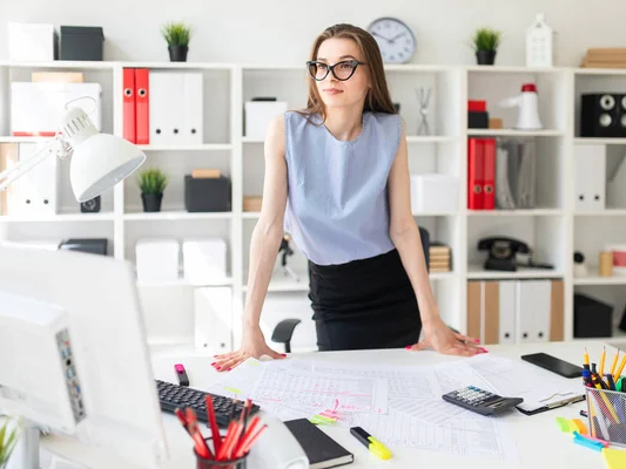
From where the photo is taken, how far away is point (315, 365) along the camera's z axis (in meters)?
1.75

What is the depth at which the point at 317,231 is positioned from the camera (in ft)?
6.78

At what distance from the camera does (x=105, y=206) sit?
3.76m

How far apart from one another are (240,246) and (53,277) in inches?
102

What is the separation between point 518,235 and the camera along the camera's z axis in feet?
13.3

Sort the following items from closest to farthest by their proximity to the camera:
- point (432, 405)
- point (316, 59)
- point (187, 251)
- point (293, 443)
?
1. point (293, 443)
2. point (432, 405)
3. point (316, 59)
4. point (187, 251)

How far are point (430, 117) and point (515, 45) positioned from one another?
2.13ft

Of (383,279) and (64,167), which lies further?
(64,167)

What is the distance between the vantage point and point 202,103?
3.56 metres

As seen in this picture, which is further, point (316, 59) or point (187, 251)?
point (187, 251)

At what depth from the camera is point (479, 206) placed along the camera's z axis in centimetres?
368

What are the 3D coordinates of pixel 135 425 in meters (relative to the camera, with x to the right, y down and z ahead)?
(-0.24, 0.26, 0.95)

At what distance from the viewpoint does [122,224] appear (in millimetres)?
3486

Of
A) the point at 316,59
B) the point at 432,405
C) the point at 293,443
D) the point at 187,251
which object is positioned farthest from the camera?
the point at 187,251

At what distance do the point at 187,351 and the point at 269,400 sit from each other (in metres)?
2.18

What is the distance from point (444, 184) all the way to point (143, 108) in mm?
1574

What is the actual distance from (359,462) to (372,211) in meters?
0.94

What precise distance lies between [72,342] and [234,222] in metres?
2.58

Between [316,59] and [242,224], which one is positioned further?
[242,224]

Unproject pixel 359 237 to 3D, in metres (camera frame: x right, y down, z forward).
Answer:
(0.14, 0.01, 2.07)

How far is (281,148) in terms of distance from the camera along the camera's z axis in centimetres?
195

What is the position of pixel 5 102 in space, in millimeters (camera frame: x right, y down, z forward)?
(-1556, -668, 3500)

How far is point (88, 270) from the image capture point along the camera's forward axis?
90 cm
